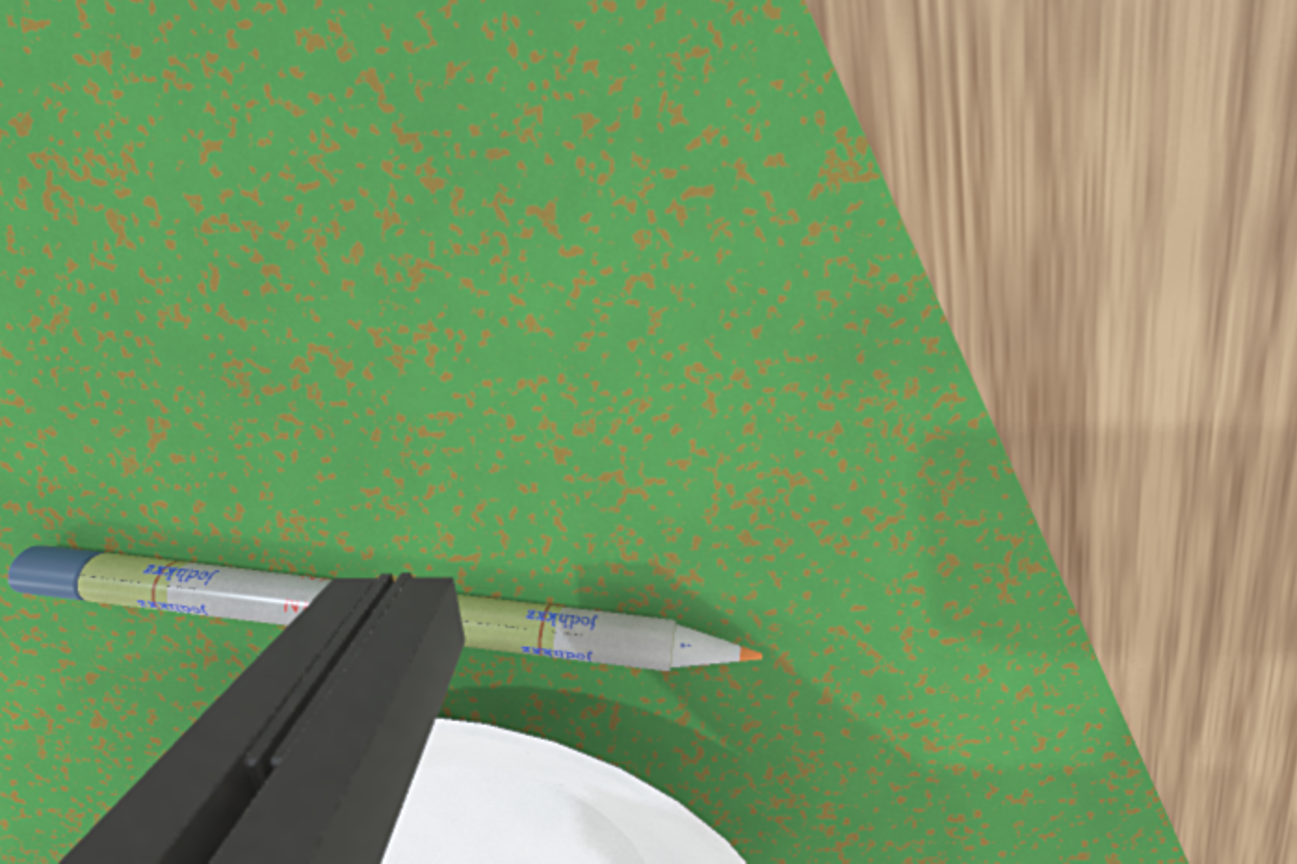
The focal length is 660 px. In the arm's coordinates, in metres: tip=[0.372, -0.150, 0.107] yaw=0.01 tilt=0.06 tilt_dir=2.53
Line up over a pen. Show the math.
Pen: pixel (296, 591)
Where the gripper would land: (495, 483)
Error right in the image ≈ -0.040 m
Error up in the image ≈ -0.020 m
Image right, in the arm's axes = (cos(yaw), sin(yaw)) = (cos(0.01), sin(0.01)) = (1.000, 0.010)
Image up, in the arm's axes = (-sin(yaw), cos(yaw)) = (-0.010, 1.000)
Move = error right * image right + error up * image up = -0.040 * (1.000, 0.010) + (-0.020) * (-0.010, 1.000) = (-0.040, -0.020) m
Goal = tip + move = (0.372, -0.150) + (-0.040, -0.020) = (0.332, -0.170) m
Distance to move = sqrt((-0.040)^2 + (-0.020)^2) = 0.045 m
Lined up to begin with (within 0.02 m)? 0.045 >= 0.02, so no
